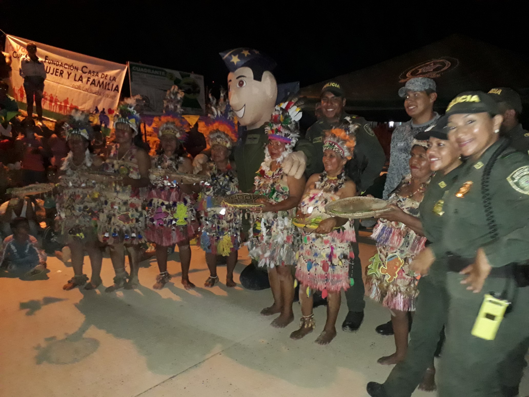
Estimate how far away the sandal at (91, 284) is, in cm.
381.1
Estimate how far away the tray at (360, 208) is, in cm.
242.0
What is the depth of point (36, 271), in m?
4.028
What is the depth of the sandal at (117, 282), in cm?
380.2
